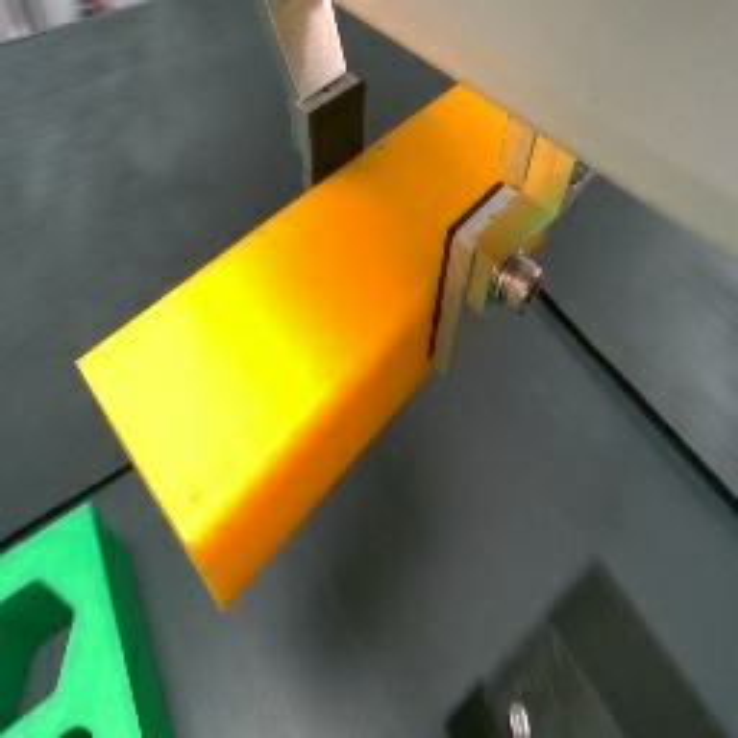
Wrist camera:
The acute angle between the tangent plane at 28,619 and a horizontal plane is 89°.
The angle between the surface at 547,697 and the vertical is 88°.
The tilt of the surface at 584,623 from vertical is 39°.
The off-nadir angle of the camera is 38°.
